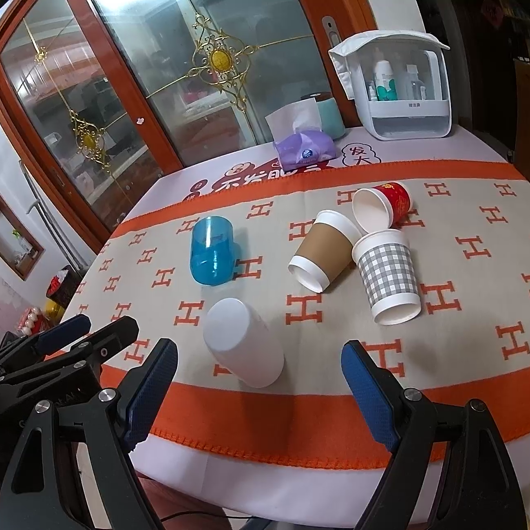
**Where in the image do you see the red cup, and how far from the camera (in cm)?**
(383, 204), 29 cm

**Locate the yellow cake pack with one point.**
Not in frame

**Give a pixel on a white plastic cup, and its distance along the optical axis in cm.**
(244, 343), 20 cm

